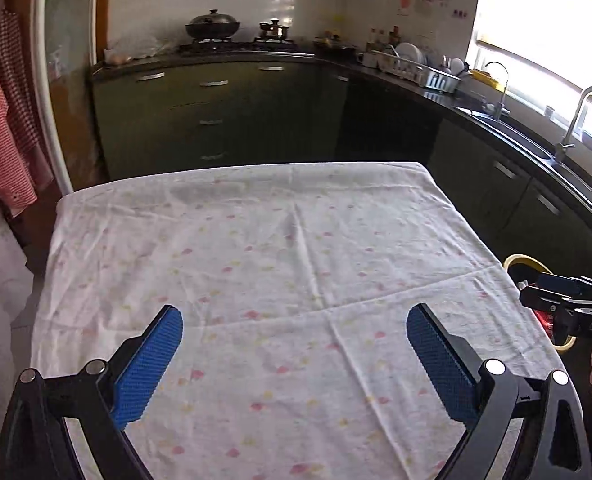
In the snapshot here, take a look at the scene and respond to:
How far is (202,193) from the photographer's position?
347 millimetres

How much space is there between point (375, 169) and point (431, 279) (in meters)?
0.216

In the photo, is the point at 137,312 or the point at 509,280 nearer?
the point at 137,312

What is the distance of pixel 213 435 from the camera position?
16.0cm

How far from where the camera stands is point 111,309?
21.9 cm

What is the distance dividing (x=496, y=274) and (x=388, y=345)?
0.220m

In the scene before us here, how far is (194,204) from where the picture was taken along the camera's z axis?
0.342 m

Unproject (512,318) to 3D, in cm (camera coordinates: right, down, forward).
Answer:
(27.7, 10.3, 26.3)

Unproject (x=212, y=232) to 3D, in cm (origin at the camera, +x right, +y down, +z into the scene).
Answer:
(-9.8, -0.8, 31.4)

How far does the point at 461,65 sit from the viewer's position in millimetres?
1030

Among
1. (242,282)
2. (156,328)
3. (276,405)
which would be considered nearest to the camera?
(156,328)

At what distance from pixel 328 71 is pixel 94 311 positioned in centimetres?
154.8

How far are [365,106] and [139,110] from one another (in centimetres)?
111.7

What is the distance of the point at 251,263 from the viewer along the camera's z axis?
0.949 ft

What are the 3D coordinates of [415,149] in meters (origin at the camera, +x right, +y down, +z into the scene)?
(0.482, -0.359, 0.999)

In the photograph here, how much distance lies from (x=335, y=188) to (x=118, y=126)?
4.226 ft

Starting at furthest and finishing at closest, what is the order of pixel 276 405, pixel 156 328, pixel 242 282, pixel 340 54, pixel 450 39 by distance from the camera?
pixel 340 54
pixel 450 39
pixel 242 282
pixel 276 405
pixel 156 328

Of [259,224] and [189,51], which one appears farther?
[189,51]

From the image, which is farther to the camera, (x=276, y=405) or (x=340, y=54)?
(x=340, y=54)

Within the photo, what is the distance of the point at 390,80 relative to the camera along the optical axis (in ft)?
3.414

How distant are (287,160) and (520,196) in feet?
4.557

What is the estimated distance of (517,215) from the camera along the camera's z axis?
0.667m

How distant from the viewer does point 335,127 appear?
143.8 cm
